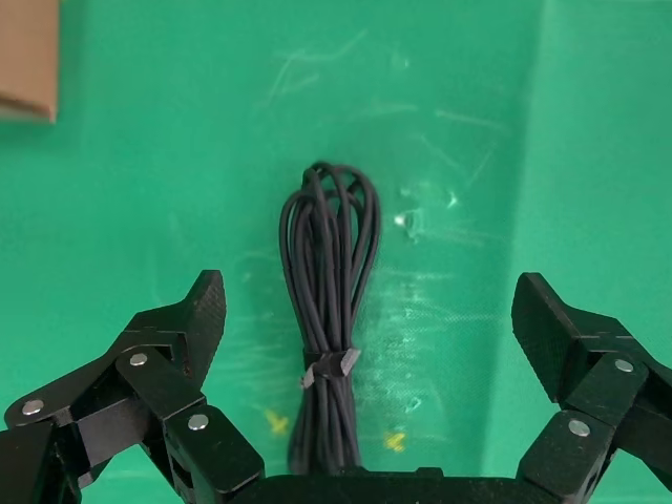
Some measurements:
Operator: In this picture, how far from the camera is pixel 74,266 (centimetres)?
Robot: Pixel 74,266 sits about 25.0 cm away.
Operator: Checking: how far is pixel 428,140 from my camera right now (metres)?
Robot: 0.222 m or so.
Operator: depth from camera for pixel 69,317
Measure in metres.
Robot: Roughly 0.254 m.
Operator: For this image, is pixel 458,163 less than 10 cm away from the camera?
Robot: No.
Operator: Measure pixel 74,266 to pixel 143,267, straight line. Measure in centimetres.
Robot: Looks like 4.0 cm.
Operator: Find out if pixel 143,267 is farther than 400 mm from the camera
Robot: No.
